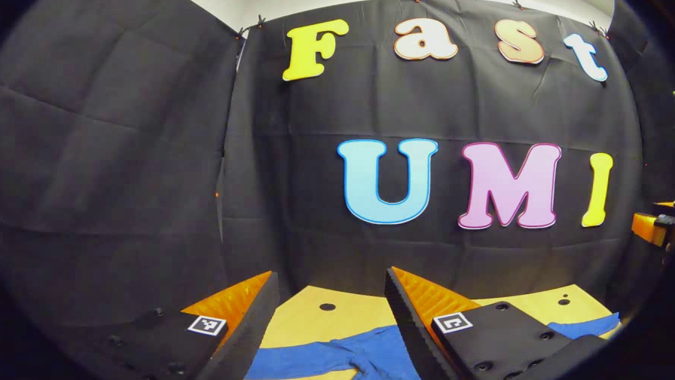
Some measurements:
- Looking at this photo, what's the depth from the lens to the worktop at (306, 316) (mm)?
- 634 millimetres
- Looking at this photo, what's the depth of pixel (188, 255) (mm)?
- 727 millimetres
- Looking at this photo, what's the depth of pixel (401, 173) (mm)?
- 729 millimetres
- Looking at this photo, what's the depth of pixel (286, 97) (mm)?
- 864 millimetres
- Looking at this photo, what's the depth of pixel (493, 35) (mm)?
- 565 millimetres
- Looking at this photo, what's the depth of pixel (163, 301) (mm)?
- 593 millimetres
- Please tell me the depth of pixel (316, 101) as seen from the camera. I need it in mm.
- 817 millimetres
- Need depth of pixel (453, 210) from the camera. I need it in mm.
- 682 millimetres
